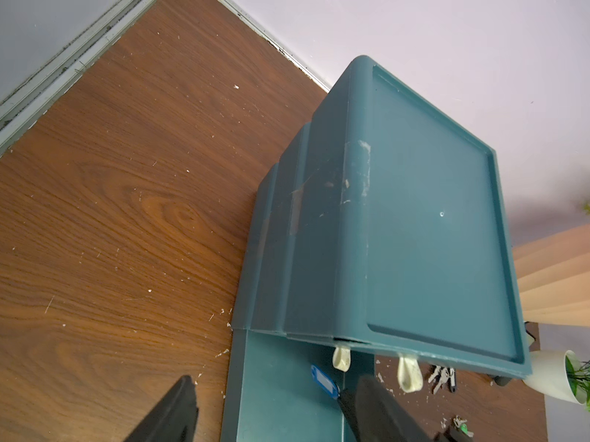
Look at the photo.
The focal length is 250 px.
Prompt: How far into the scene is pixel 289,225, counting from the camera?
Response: 231 mm.

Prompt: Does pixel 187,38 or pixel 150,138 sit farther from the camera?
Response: Pixel 187,38.

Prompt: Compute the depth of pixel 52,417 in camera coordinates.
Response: 204 mm.

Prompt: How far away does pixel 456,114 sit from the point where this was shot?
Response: 529 mm.

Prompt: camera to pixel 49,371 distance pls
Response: 213 mm.

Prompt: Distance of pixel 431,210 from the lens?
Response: 204 mm.

